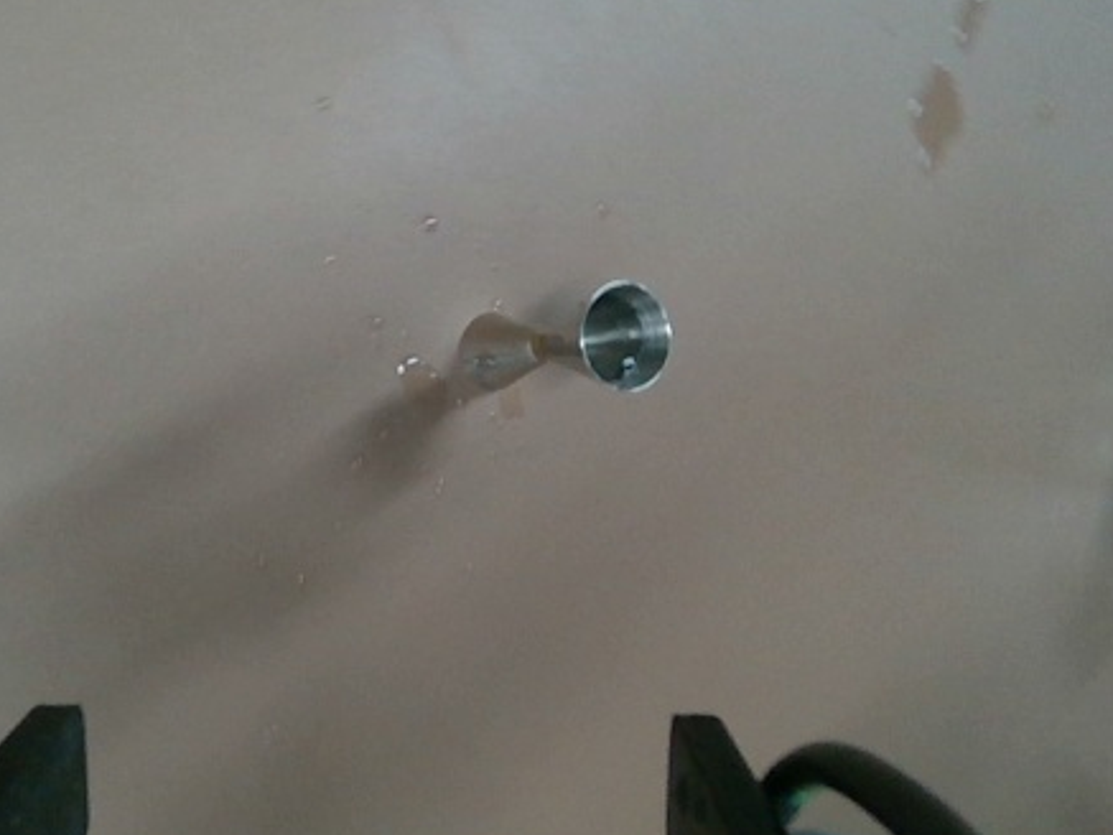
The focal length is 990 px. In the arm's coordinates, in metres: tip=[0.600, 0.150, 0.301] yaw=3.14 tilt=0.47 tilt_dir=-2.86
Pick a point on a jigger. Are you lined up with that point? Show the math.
Jigger: pixel (617, 342)
Going straight down, the gripper lands at: (115, 560)
Error right in the image: about 0.202 m
Error up in the image: about 0.092 m
Image right, in the arm's axes = (cos(yaw), sin(yaw)) = (cos(3.14), sin(3.14)) = (-1.000, 0.002)
Image up, in the arm's axes = (-sin(yaw), cos(yaw)) = (-0.002, -1.000)
Move = error right * image right + error up * image up = 0.202 * (-1.000, 0.002) + 0.092 * (-0.002, -1.000) = (-0.202, -0.092) m
Goal = tip + move = (0.600, 0.150) + (-0.202, -0.092) = (0.398, 0.058) m
Distance to move = sqrt((-0.202)^2 + (-0.092)^2) = 0.222 m
Lined up (within 0.02 m)? 0.222 >= 0.02, so no
